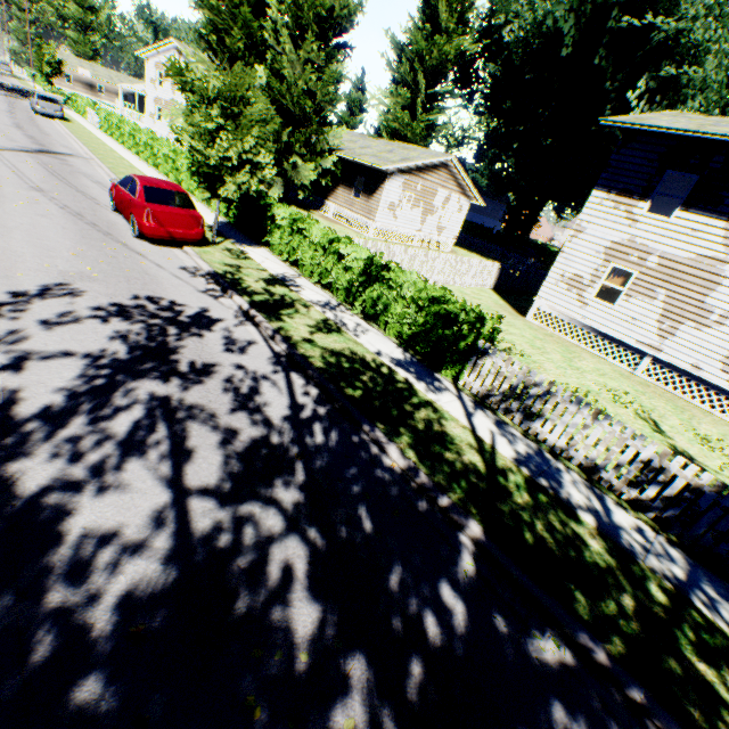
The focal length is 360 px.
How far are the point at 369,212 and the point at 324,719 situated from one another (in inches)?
1049

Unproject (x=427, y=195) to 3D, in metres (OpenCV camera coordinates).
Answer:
(4.77, -12.75, 27.48)

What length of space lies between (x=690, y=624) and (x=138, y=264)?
502 inches

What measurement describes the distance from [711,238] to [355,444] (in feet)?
49.7

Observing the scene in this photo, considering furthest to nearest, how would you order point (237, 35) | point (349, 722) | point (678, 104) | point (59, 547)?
point (237, 35)
point (678, 104)
point (59, 547)
point (349, 722)

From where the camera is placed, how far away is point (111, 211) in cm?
1307

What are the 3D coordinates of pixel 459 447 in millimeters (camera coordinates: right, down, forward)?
(1702, 1478, 6523)

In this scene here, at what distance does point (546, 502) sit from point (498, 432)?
176 cm

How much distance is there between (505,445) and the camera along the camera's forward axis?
7.03 m

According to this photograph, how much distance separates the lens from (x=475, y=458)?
637 cm

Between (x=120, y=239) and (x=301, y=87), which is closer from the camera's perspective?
(x=120, y=239)

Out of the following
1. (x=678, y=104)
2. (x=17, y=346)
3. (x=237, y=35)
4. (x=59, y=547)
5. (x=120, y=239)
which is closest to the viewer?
(x=59, y=547)

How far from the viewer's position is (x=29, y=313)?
20.8 feet

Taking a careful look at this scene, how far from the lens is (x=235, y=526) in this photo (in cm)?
406

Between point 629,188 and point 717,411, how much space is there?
8.98m

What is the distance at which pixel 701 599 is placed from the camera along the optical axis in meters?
5.06

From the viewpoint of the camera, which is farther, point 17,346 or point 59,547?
point 17,346

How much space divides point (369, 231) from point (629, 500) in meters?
23.1

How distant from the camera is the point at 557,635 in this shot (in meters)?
4.10

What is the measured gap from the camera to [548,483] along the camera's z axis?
20.9 ft

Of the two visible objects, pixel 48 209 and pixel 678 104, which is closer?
pixel 48 209

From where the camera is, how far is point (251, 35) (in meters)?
28.7

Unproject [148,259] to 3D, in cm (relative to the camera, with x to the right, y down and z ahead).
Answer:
(-603, -294, 1019)
